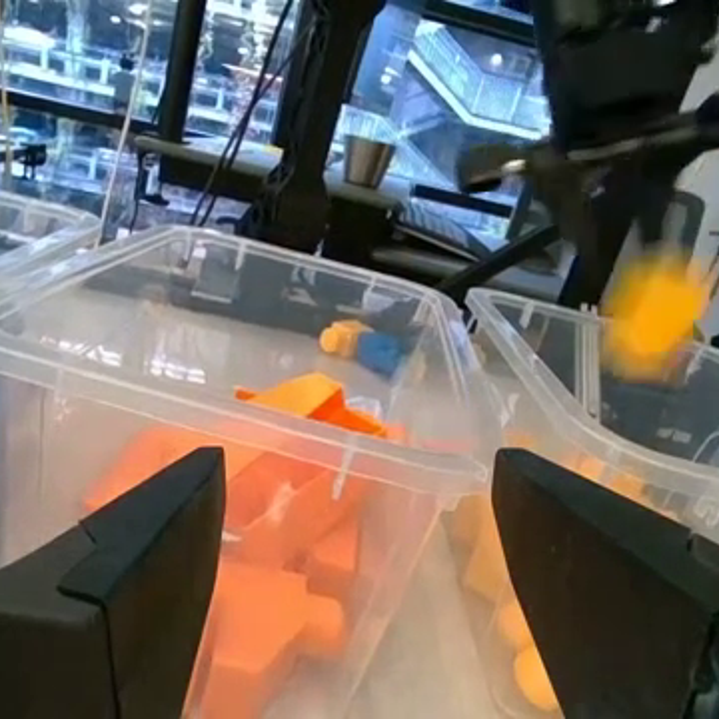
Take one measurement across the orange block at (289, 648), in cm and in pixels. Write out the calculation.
True size: about 4.8 cm
Endpoints: (214, 639), (335, 654)
Size in the image = sqrt((335 - 214)^2 + (654 - 639)^2) = 122 px
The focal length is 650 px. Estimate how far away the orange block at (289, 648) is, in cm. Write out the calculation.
Depth = focal length * true size / size in the image = 650 * 4.8 / 122 = 25.6 cm
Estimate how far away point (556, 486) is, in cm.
8.7
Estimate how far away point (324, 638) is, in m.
0.24
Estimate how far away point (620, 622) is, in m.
0.07
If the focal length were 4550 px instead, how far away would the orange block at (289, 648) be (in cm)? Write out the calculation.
Depth = focal length * true size / size in the image = 4550 * 4.8 / 122 = 179.0 cm
